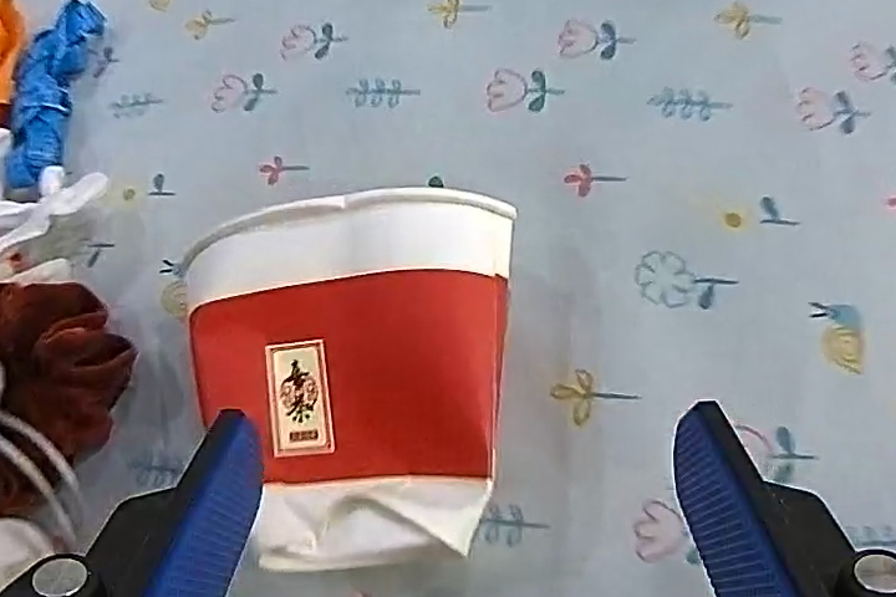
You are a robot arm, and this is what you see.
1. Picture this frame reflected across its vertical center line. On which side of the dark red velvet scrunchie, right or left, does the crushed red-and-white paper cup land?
Left.
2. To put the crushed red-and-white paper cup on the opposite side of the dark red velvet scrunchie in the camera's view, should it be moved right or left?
Left.
